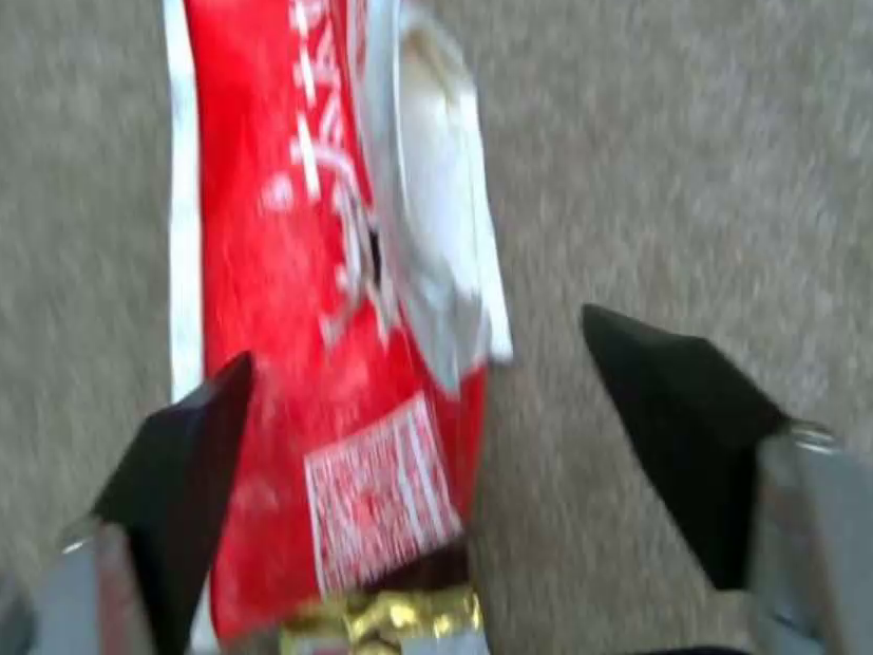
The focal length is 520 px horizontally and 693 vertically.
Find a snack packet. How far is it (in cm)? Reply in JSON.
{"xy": [335, 239], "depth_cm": 13.4}
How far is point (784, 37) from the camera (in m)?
0.187
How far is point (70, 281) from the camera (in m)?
0.146
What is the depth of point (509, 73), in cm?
17.0
